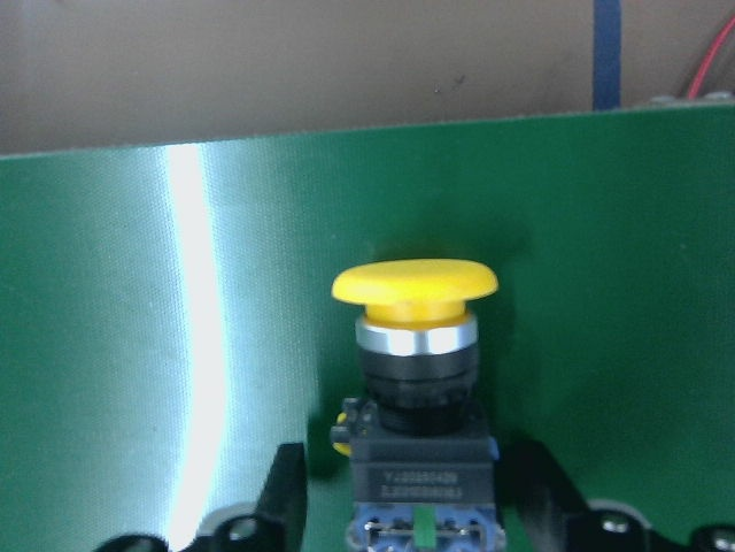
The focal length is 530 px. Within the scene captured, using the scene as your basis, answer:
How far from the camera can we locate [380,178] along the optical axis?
148 millimetres

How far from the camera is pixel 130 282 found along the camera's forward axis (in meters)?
0.16

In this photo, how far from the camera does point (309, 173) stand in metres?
0.15

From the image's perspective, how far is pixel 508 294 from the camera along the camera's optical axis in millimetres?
147

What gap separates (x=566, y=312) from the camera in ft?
0.48

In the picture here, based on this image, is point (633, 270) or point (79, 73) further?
point (79, 73)

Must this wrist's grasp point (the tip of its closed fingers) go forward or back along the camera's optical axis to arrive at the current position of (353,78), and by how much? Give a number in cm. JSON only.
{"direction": "forward", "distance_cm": 5.8}

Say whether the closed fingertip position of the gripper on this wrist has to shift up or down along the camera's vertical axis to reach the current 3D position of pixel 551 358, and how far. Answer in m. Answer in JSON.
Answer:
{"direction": "up", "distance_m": 0.035}

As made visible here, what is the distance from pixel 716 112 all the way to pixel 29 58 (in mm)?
265

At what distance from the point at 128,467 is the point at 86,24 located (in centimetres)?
18.7

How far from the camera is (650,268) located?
0.464 ft

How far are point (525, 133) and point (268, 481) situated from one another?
4.36 inches

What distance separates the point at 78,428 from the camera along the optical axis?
0.17 meters

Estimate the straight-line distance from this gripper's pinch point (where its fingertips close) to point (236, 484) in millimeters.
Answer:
52

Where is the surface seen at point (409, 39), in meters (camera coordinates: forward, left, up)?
(0.215, -0.016, 0.095)

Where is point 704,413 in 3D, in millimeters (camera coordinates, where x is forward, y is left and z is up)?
(142, -90, -37)

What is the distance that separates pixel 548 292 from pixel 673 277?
0.03 m

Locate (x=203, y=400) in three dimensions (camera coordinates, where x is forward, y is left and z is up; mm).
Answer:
(161, 50, -37)

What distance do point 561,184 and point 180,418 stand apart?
0.13 metres

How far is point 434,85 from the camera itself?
0.21m

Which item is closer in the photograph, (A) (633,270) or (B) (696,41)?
(A) (633,270)

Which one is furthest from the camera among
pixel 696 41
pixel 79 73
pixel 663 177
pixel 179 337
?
pixel 79 73

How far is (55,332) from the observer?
16.5 centimetres

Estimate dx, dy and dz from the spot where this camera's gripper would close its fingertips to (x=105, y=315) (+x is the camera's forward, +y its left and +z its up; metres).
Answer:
(0.003, 0.092, 0.046)

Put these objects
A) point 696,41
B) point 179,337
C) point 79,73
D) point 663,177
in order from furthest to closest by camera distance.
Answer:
point 79,73 > point 696,41 > point 179,337 > point 663,177

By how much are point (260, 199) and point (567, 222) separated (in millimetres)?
85

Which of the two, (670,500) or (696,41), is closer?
(670,500)
